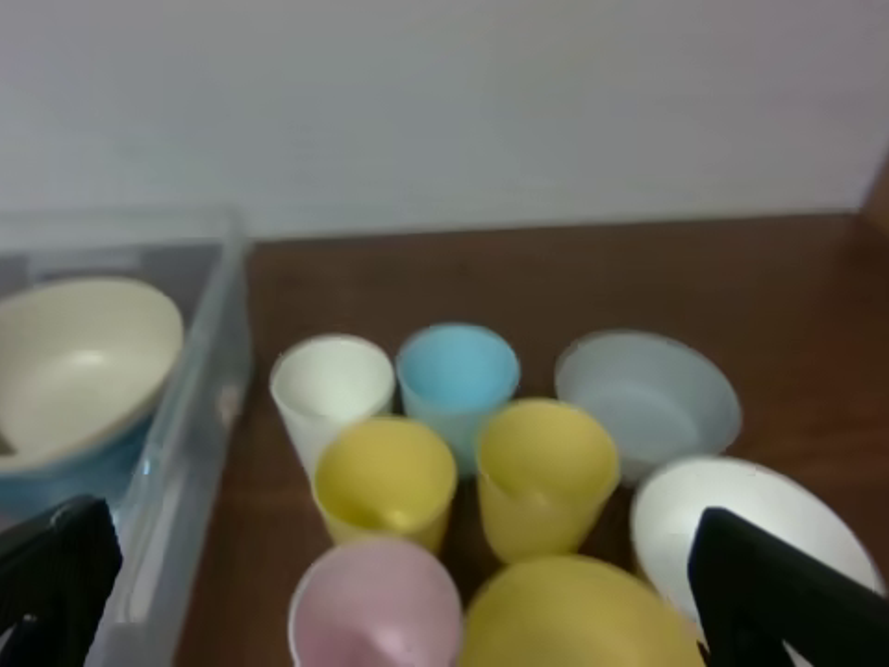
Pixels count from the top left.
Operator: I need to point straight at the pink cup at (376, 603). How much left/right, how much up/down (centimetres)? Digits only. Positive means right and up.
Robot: (-1.0, -18.9)
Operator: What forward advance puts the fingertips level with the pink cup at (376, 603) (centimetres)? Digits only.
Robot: 15.5
